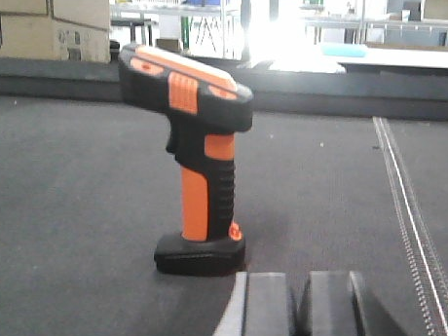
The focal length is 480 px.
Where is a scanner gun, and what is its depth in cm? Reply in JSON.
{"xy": [202, 154], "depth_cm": 38.9}
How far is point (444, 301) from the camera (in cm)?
40.0
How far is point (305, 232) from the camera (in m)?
0.51
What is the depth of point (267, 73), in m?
0.97
